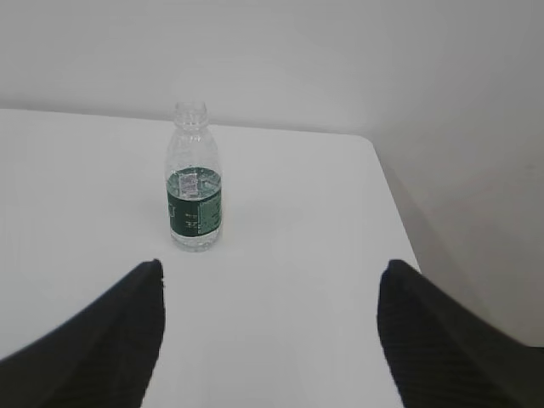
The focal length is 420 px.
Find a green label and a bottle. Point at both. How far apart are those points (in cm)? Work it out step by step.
Green label: at (193, 218), depth ~ 46.0 cm
Bottle: at (191, 166), depth ~ 43.7 cm
Offset across the image ~ 5.7 cm
Depth offset = 46.0 - 43.7 = 2.3 cm
Distance = sqrt(offset across the image**2 + depth offset**2) = sqrt(5.7**2 + 2.3**2) = 6.1 cm
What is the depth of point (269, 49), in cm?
63.5
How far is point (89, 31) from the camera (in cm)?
62.3
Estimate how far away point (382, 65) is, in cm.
64.5
